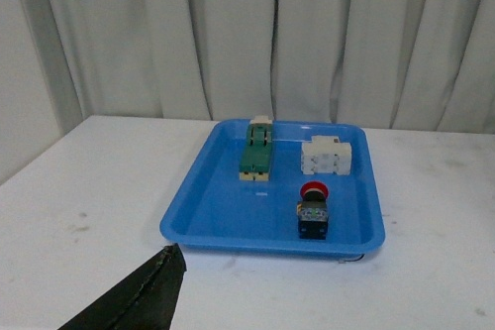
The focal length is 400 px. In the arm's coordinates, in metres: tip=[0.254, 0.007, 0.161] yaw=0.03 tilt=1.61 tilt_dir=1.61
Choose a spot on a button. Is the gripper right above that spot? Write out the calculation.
Button: pixel (313, 208)
Going straight down, the gripper lands: below the picture
Gap right in the picture ≈ 0.013 m
Gap up in the picture ≈ 0.325 m
Picture right, in the arm's axes = (cos(yaw), sin(yaw)) = (cos(0.03), sin(0.03)) = (1.000, 0.030)
Picture up, in the arm's axes = (-sin(yaw), cos(yaw)) = (-0.030, 1.000)
Move = gap right * picture right + gap up * picture up = 0.013 * (1.000, 0.030) + 0.325 * (-0.030, 1.000) = (0.003, 0.325) m
Target = tip + move = (0.254, 0.007) + (0.003, 0.325) = (0.257, 0.332) m
Distance to move = sqrt(0.003^2 + 0.325^2) = 0.325 m
Lined up (within 0.02 m)? 0.325 >= 0.02, so no
